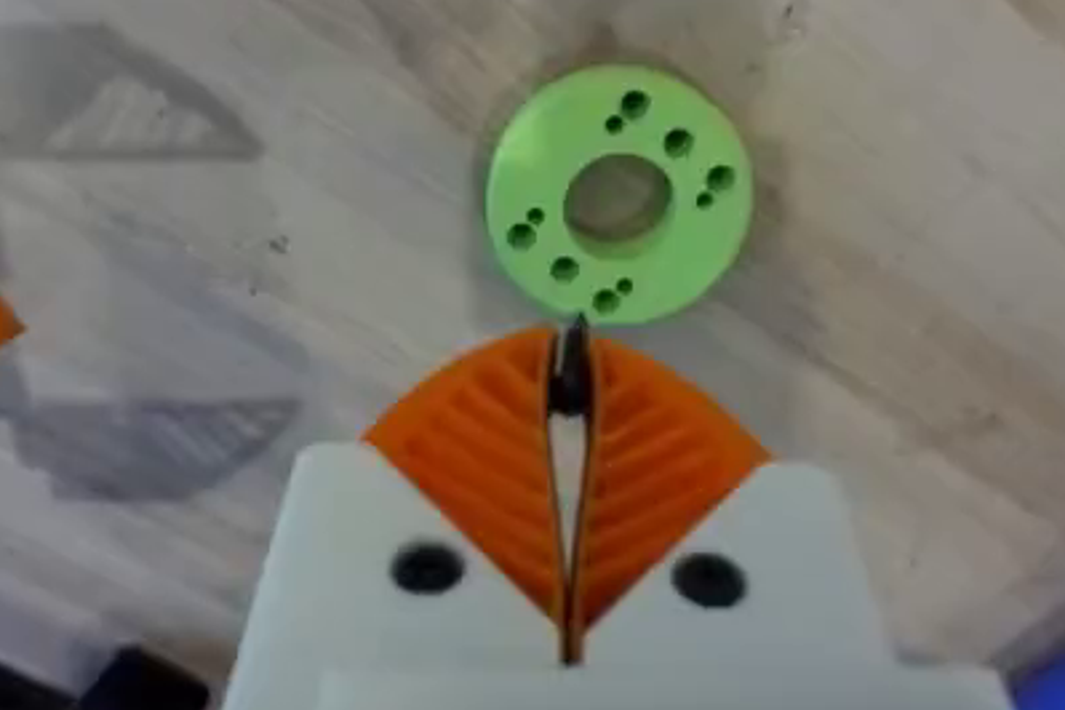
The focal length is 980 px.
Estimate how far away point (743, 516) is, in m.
0.122
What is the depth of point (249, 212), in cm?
34.2
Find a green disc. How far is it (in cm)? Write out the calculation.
Pixel: (617, 110)
Edge pixels: (523, 288), (710, 102)
Size in pixels = √((710 - 523)² + (288 - 102)²) = 264 px
Actual size ≈ 8.8 cm
Depth = focal length × actual size / size in pixels = 980 × 8.8 / 264 = 32.7 cm
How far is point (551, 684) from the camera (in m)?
0.095
